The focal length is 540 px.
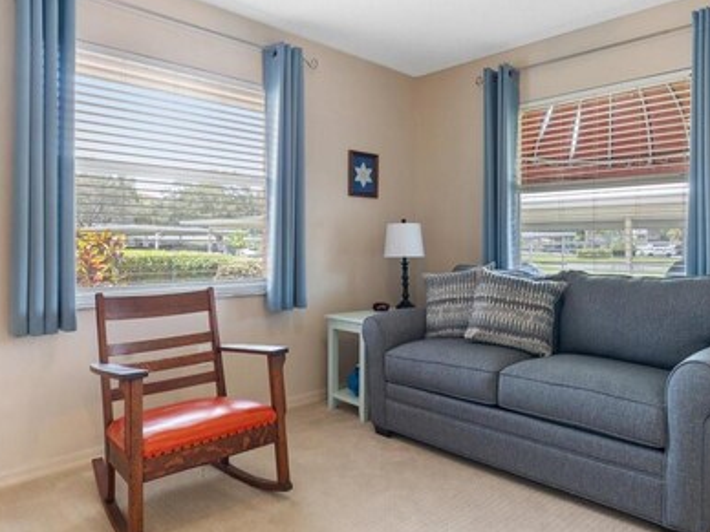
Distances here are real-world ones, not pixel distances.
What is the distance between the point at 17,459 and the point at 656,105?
12.3 feet

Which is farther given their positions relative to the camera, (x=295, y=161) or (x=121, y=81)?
(x=295, y=161)

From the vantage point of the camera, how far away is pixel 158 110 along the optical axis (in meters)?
3.08

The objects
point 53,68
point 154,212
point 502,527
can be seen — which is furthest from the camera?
point 154,212

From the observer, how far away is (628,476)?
2.00 m

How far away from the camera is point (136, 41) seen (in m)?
2.97

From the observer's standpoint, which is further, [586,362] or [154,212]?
[154,212]

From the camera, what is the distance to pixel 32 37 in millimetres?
2549

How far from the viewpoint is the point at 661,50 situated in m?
2.83

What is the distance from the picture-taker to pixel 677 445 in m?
1.83

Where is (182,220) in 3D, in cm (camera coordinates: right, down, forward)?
(-96, -27, 321)

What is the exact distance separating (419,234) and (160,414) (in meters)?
2.06

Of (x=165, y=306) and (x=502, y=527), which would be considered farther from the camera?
(x=165, y=306)

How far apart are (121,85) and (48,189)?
0.70 meters

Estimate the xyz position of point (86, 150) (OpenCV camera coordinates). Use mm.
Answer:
(-1312, -584, 2867)

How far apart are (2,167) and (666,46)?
3.43 metres

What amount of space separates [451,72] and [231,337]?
8.24ft

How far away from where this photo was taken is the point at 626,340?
8.19 ft

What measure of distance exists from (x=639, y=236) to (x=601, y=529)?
67.7 inches

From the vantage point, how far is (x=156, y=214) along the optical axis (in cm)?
311

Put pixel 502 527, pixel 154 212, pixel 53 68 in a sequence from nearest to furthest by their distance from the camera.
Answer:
1. pixel 502 527
2. pixel 53 68
3. pixel 154 212

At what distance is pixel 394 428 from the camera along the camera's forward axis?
303cm

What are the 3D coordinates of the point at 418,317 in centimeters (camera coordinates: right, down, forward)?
(40, 31, 326)
